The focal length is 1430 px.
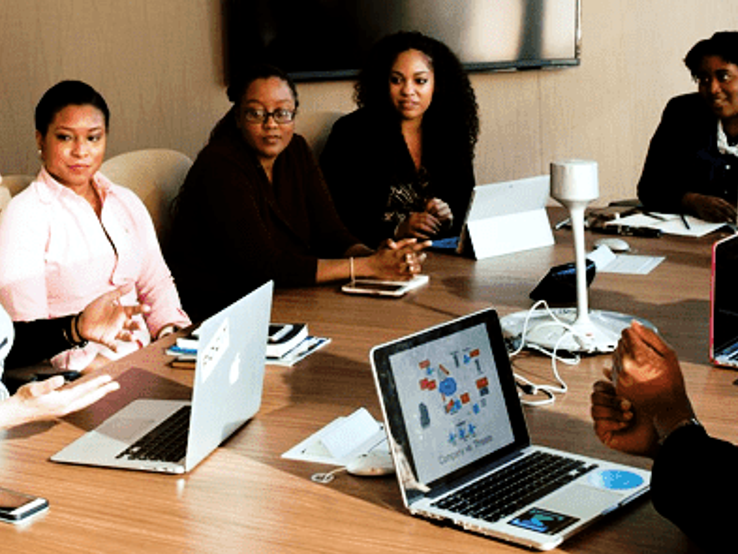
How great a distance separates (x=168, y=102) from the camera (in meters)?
5.14

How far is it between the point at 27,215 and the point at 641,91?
365cm

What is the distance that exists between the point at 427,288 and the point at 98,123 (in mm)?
855

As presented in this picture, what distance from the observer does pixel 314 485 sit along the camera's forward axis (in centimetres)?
184

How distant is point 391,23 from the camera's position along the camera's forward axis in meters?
5.51

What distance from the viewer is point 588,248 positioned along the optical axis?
3.83 metres

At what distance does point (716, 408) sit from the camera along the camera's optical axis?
7.29 ft

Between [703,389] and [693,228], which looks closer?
[703,389]

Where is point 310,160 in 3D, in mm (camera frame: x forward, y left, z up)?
(4142, 170, 337)

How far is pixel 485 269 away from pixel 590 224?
0.81 m

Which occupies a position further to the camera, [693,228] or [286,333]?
[693,228]

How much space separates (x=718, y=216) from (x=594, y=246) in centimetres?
56

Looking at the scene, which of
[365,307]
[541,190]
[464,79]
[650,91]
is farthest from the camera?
[650,91]

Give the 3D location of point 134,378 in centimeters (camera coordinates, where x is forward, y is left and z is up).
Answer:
(241, 40, -17)

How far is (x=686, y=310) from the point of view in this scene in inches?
119

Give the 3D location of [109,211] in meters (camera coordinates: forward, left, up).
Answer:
(3.32, 0.61, 0.15)

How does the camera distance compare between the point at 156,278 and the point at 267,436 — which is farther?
the point at 156,278

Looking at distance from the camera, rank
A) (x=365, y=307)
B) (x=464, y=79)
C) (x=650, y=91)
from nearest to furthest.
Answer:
1. (x=365, y=307)
2. (x=464, y=79)
3. (x=650, y=91)

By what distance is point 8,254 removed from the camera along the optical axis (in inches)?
122

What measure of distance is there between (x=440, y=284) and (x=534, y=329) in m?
0.68

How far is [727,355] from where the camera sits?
99.1 inches

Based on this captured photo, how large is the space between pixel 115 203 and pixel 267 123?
0.62m

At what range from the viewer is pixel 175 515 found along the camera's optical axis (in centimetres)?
173
